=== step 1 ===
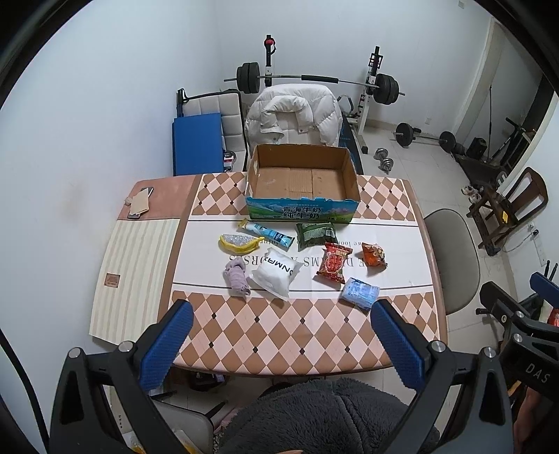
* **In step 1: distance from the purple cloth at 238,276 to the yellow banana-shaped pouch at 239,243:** 103 millimetres
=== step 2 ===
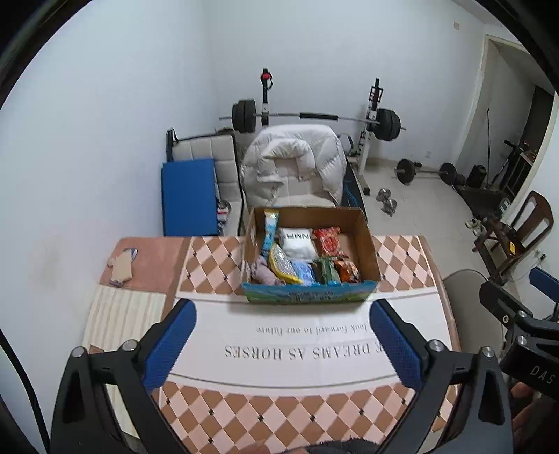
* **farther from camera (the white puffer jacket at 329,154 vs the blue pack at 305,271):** the white puffer jacket
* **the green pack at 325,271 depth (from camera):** 540 millimetres
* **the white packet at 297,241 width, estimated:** 95 millimetres
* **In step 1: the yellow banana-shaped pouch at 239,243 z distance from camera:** 597 millimetres
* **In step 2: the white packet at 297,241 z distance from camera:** 595 millimetres
